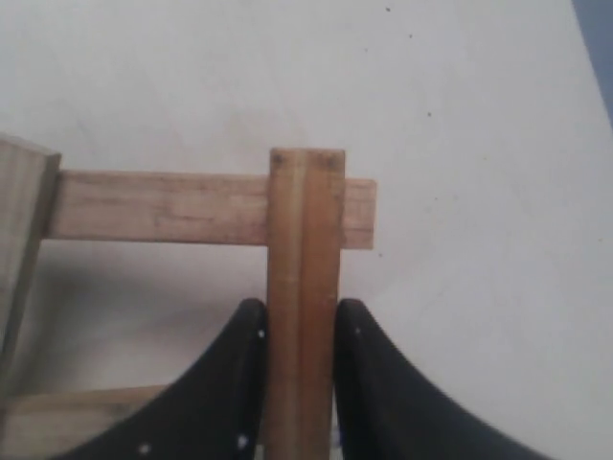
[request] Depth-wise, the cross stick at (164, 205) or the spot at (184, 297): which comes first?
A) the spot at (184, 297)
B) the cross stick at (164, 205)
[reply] B
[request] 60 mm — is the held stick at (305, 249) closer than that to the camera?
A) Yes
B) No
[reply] B
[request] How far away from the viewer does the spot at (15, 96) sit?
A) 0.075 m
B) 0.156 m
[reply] B
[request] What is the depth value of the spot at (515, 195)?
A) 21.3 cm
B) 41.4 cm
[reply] A
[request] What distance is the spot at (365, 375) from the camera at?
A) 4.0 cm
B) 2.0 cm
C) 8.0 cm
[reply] C
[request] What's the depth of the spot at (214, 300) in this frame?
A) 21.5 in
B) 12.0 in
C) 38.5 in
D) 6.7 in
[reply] D
